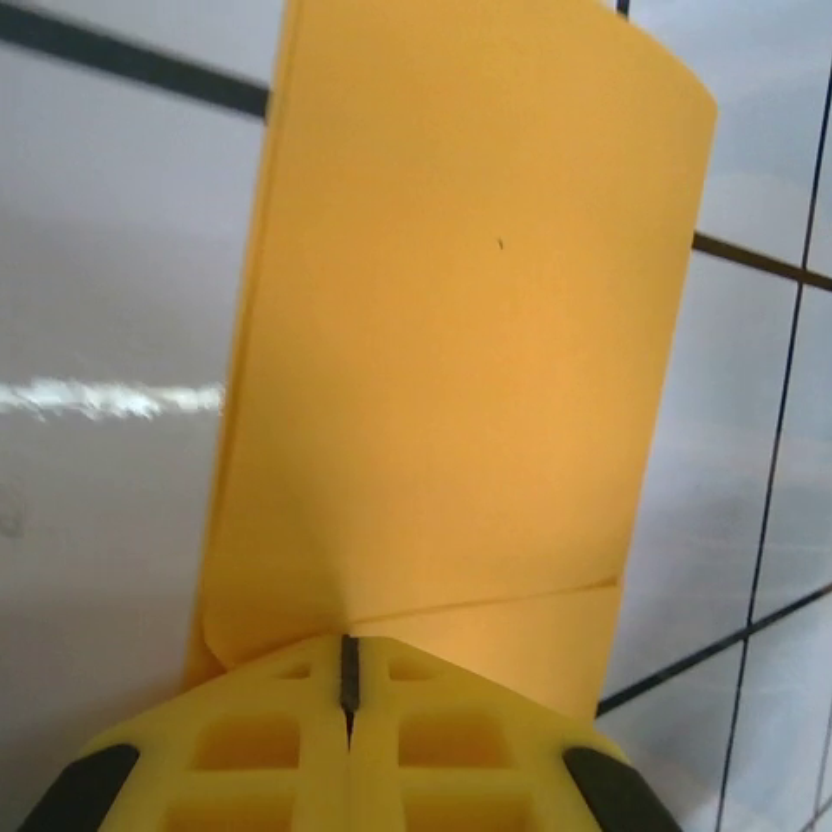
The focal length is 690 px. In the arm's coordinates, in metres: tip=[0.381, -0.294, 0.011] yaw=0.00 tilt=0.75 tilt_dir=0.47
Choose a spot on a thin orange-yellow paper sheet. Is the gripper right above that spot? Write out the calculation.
Thin orange-yellow paper sheet: at (484, 169)
Going straight down, the gripper lands at: (335, 661)
Gap right in the image ≈ 0.026 m
Gap up in the image ≈ 0.069 m
Image right, in the arm's axes = (cos(yaw), sin(yaw)) = (cos(0.00), sin(0.00)) = (1.000, 0.000)
Image up, in the arm's axes = (-sin(yaw), cos(yaw)) = (0.000, 1.000)
Move = gap right * image right + gap up * image up = 0.026 * (1.000, 0.000) + 0.069 * (0.000, 1.000) = (0.026, 0.069) m
Goal = tip + move = (0.381, -0.294) + (0.026, 0.069) = (0.407, -0.225) m
Length of the move = sqrt(0.026^2 + 0.069^2) = 0.074 m
Lined up (within 0.02 m)? 0.074 >= 0.02, so no
